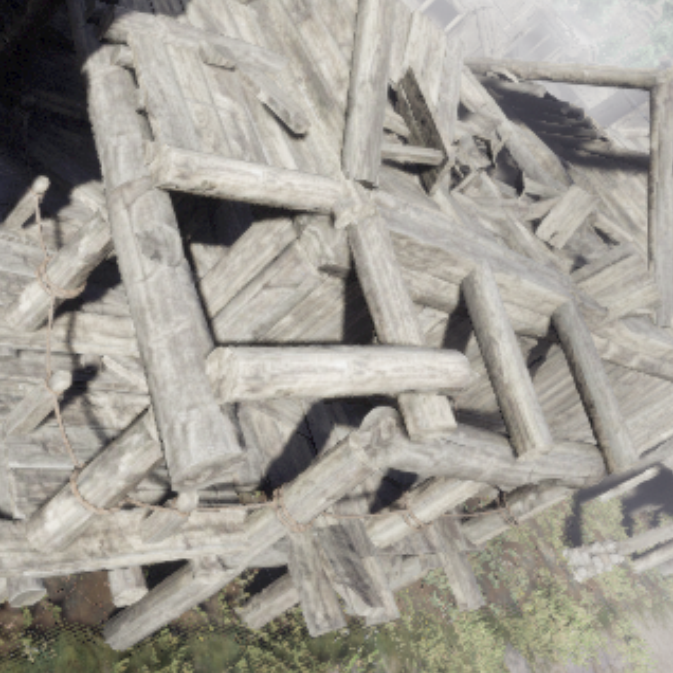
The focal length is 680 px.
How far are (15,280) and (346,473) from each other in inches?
169

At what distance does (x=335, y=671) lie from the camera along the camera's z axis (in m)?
11.0

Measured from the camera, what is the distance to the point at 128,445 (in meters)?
5.33

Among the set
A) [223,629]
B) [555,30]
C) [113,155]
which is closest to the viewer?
[113,155]

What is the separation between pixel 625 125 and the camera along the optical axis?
142ft

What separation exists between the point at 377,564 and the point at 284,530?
2254mm

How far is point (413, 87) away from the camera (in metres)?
9.74

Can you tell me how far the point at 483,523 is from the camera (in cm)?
1076

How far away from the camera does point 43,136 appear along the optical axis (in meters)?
8.91

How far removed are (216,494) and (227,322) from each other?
1964 millimetres

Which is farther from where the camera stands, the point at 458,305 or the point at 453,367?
the point at 458,305

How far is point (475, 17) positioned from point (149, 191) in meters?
48.8

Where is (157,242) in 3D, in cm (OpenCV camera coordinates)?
(-164, -86, 594)

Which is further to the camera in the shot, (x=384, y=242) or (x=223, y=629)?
(x=223, y=629)

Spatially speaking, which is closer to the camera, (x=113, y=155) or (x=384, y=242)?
(x=113, y=155)

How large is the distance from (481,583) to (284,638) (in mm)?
6327

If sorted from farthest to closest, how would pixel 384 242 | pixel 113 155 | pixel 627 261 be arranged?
pixel 627 261 → pixel 384 242 → pixel 113 155

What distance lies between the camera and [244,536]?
738cm

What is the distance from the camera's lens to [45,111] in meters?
9.37

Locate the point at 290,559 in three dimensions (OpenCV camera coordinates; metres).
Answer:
(-0.58, 2.54, 8.00)

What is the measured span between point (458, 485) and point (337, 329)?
7.80 ft

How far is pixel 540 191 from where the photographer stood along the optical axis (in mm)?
12888

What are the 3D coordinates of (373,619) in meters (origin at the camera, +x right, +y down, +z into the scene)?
(0.37, 3.36, 8.56)
